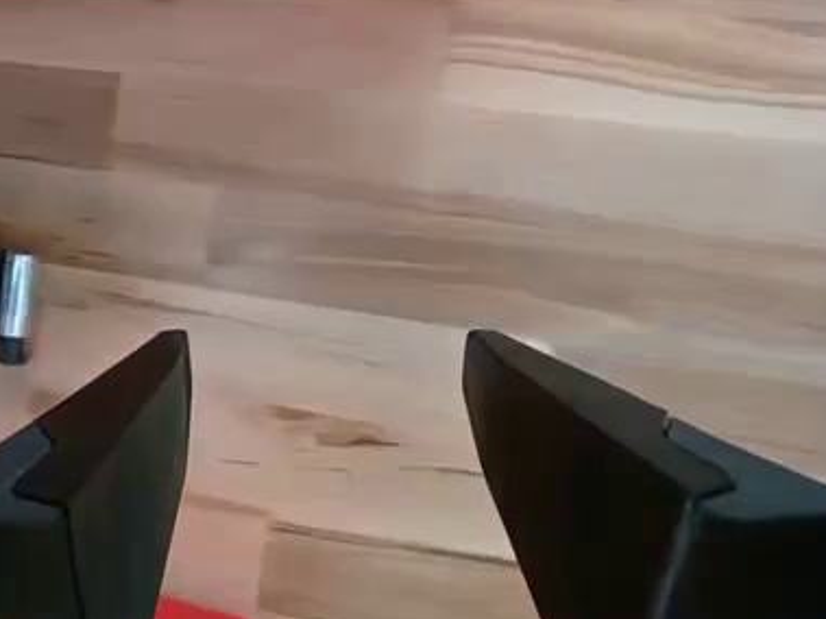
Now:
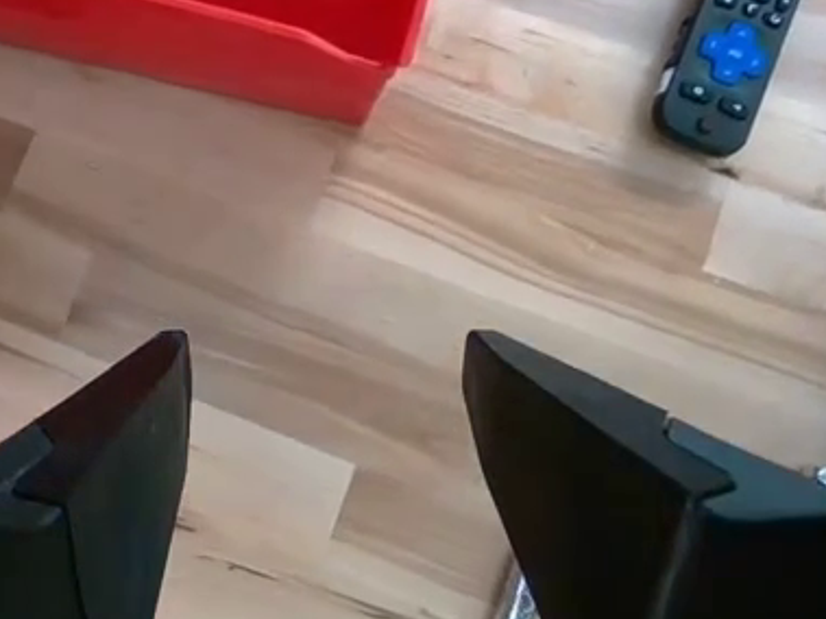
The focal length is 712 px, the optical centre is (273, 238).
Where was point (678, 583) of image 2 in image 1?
on the gripper
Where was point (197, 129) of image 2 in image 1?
[289, 24]
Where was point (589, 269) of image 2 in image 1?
[783, 65]
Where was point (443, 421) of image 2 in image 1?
[643, 280]
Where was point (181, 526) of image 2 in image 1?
[381, 442]
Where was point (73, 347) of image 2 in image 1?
[221, 290]
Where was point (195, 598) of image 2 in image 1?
[412, 508]
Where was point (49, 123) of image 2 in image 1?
[130, 61]
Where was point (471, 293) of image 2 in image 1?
[640, 128]
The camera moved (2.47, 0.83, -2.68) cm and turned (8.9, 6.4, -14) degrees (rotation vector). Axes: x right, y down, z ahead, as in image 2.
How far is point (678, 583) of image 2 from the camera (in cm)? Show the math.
Same point in image 1: it moves with the camera, so can't triangulate
Estimated depth ≈ 6.0 cm
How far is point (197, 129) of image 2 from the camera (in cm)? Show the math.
Same point in image 1: (289, 24)
Lens distortion: small
With the camera's turn undone = (289, 24) rotated by (-8.9, -6.4, 14) degrees = (247, 139)
Disparity in x = 247 − 197 = 50 px
Pixels from centre = 247 − 273 = -26 px
Depth = (focal length × move right − pixels from centre × move ahead) ÷ disparity = (712 × 2.47 − (-26) × (-2.68)) ÷ 50 = (1758.64 − 69.68) ÷ 50 = 1688.96 ÷ 50 = 33.8 cm
